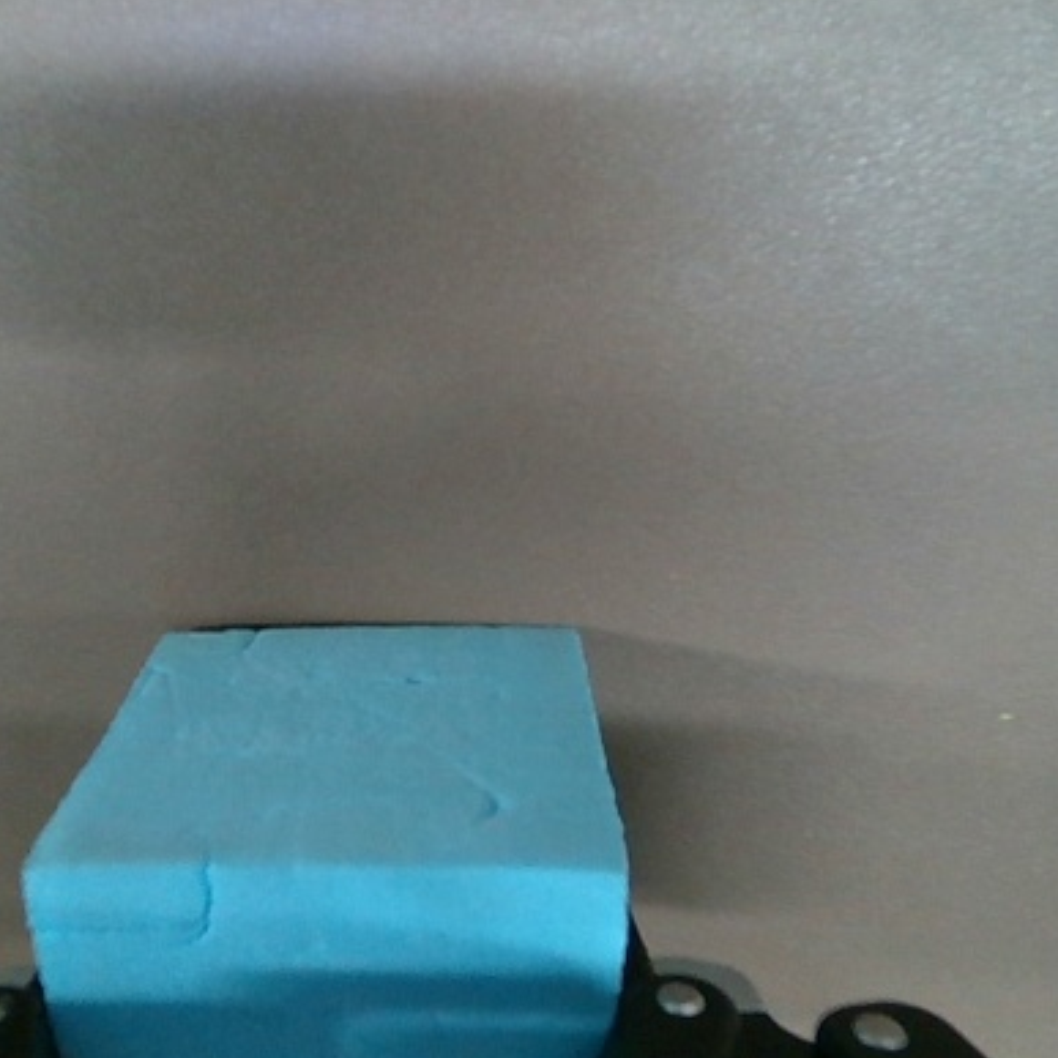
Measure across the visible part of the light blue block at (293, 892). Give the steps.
Actual size: about 6.1 cm
Edges: (25, 892), (627, 892)
Size in the image = 627 - 25 = 602 px
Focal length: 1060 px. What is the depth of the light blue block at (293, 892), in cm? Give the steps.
Depth = focal length * actual size / size in the image = 1060 * 6.1 / 602 = 10.7 cm
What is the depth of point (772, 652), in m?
0.154
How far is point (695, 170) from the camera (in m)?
0.135
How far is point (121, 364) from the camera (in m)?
0.152
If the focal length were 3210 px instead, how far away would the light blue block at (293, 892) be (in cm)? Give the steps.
Depth = focal length * actual size / size in the image = 3210 * 6.1 / 602 = 32.5 cm
